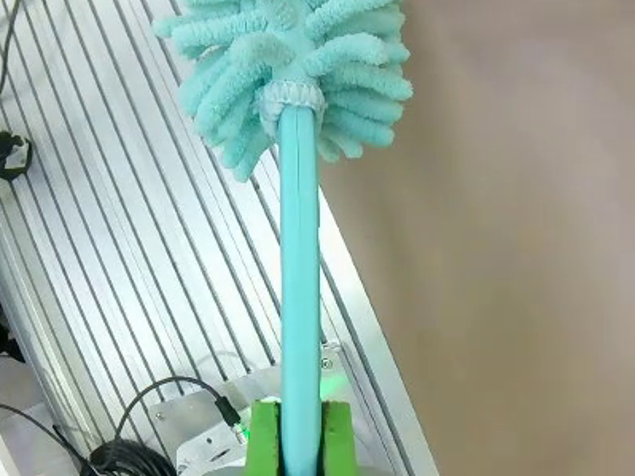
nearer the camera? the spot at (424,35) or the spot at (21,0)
The spot at (424,35)
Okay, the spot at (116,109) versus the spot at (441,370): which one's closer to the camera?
The spot at (441,370)
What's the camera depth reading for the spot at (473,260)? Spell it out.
Fourteen inches
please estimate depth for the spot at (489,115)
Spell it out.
Thirteen inches
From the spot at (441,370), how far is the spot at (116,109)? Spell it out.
Seventeen inches
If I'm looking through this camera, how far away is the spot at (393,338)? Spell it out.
Fourteen inches
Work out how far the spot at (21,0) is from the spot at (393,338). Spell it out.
Twenty-three inches
